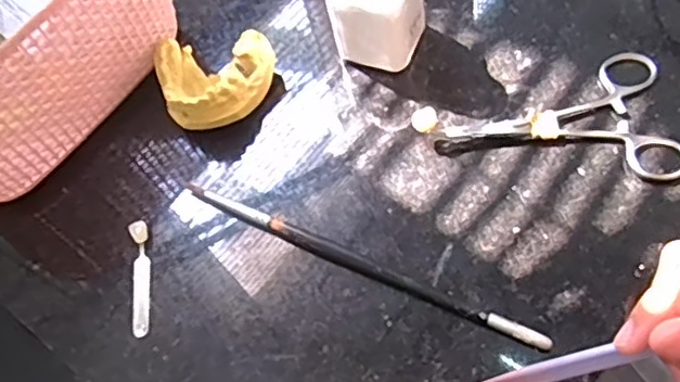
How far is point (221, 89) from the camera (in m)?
0.33
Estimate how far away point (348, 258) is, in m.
0.30
